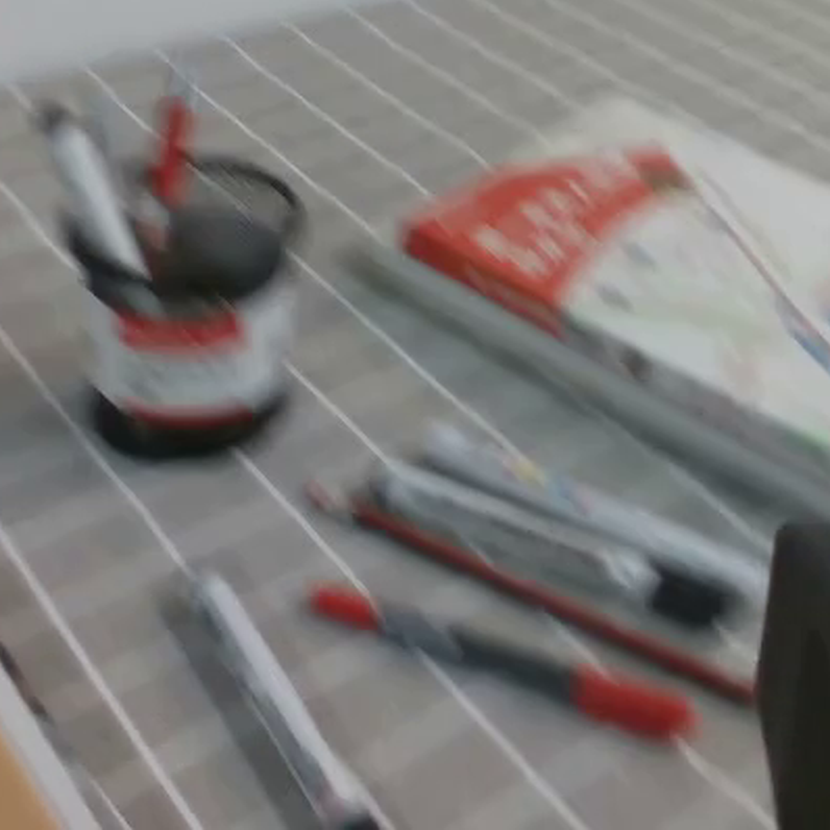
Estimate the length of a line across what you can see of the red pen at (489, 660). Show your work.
Real size ≈ 13.5 cm
Endpoints: (310, 602), (691, 725)
Apparent size = √((691 − 310)² + (725 − 602)²) = 400 px
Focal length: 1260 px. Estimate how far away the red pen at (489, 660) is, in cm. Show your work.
Distance = focal length × real size ÷ apparent size = 1260 × 13.5 ÷ 400 = 42.5 cm
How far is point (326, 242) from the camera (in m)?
0.62
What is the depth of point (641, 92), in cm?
76.8
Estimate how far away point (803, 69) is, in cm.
80.5
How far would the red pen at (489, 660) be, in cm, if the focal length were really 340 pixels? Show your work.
Distance = focal length × real size ÷ apparent size = 340 × 13.5 ÷ 400 = 11.5 cm
